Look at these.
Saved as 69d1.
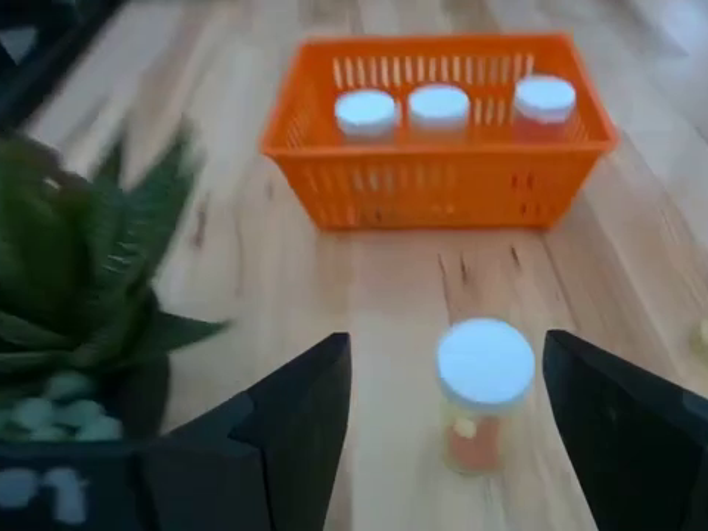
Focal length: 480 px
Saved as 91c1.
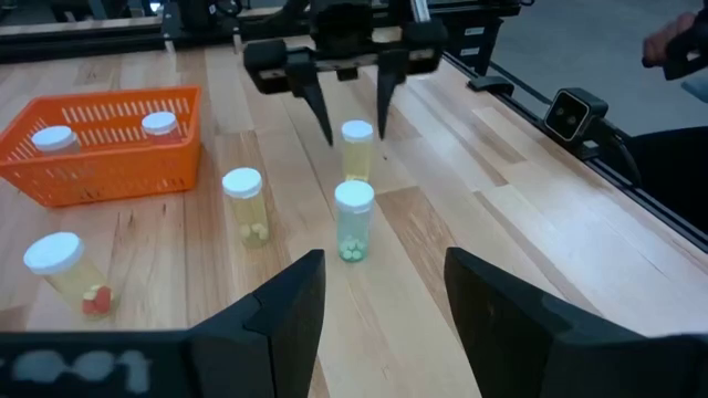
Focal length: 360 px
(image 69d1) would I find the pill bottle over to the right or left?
right
